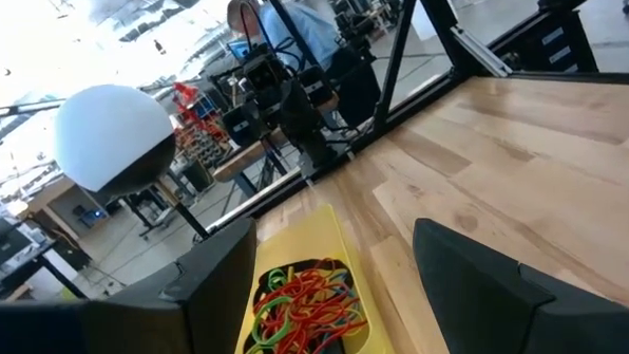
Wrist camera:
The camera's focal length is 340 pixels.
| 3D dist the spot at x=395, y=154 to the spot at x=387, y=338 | 0.38m |
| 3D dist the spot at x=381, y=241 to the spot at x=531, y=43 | 0.56m |
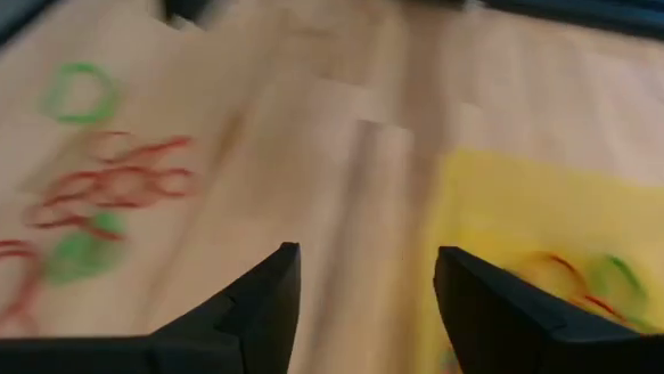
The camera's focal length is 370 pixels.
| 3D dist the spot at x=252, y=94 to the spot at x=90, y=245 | 0.17m |
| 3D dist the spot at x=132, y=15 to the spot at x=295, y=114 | 0.21m |
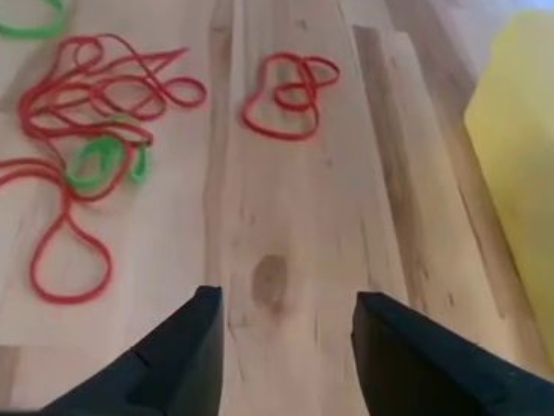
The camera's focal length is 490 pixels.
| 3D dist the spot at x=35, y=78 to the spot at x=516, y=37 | 0.26m |
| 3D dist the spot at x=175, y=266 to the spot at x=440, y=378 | 0.16m |
